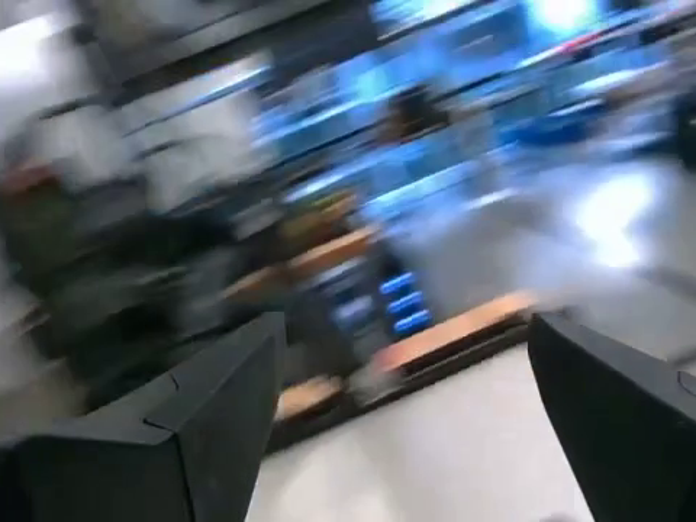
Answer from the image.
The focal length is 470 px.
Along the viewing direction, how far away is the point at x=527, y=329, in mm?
approximately 854 millimetres

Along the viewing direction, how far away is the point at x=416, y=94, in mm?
approximately 4019 millimetres

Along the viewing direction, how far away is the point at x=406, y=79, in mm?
approximately 3974 millimetres

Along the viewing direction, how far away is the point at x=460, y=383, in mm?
approximately 823 millimetres

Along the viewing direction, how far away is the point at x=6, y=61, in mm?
approximately 3300 millimetres

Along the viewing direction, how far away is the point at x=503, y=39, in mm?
approximately 4078 millimetres

